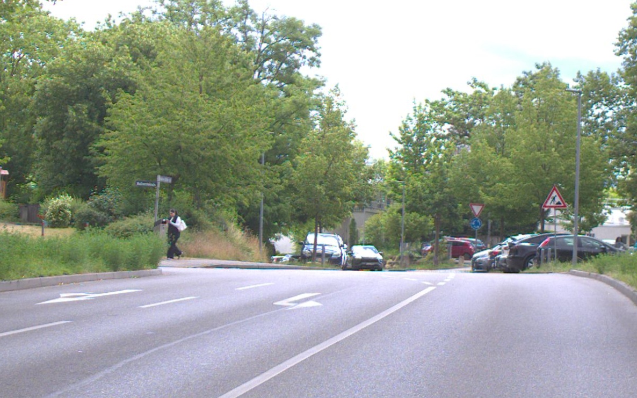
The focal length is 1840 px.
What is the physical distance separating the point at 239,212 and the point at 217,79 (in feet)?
21.5

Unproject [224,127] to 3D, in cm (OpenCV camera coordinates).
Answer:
(-339, -258, 6674)

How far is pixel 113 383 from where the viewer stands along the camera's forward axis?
13.2m

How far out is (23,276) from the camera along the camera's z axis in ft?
87.3

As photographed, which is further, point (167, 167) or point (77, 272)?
point (167, 167)

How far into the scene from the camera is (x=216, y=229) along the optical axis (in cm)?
6852

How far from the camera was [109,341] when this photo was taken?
1675cm

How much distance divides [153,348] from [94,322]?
3269 millimetres

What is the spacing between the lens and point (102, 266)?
31.0 m

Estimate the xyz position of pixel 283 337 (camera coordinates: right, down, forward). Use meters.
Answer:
(-0.33, 1.32, 17.74)

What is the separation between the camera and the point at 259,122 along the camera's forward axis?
75906mm

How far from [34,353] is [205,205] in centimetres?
5340

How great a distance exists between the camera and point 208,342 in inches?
664

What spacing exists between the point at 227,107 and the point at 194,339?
164 feet

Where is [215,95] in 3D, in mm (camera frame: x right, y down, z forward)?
(-3719, -3696, 66285)

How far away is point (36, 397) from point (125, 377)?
4.51 ft

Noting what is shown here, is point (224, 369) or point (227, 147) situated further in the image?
point (227, 147)

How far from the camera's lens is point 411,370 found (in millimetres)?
14581

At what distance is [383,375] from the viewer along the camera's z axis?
559 inches

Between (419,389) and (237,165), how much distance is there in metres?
53.8

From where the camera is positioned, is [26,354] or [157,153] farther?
[157,153]

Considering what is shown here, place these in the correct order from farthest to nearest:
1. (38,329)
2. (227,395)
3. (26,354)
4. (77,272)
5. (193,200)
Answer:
1. (193,200)
2. (77,272)
3. (38,329)
4. (26,354)
5. (227,395)

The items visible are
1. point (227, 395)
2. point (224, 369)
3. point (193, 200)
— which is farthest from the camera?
point (193, 200)
